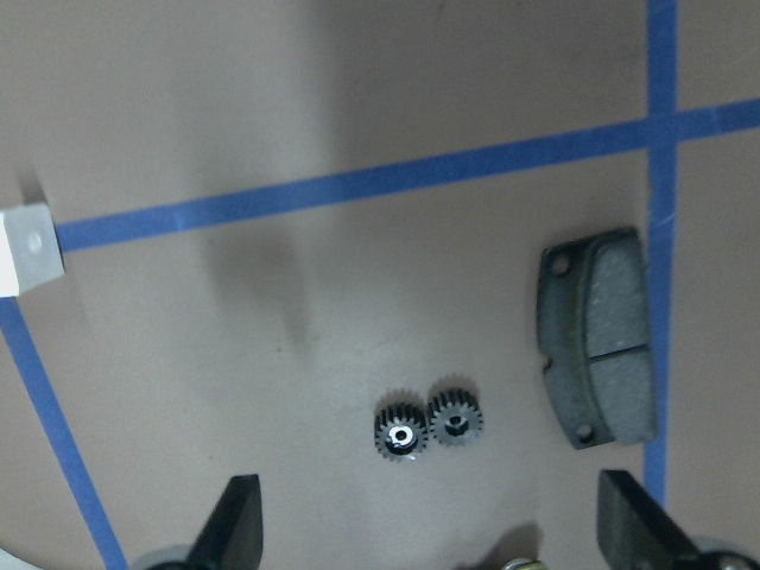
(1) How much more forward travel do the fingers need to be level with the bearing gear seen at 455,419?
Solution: Close to 6.3cm.
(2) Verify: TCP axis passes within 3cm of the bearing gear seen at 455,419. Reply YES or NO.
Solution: YES
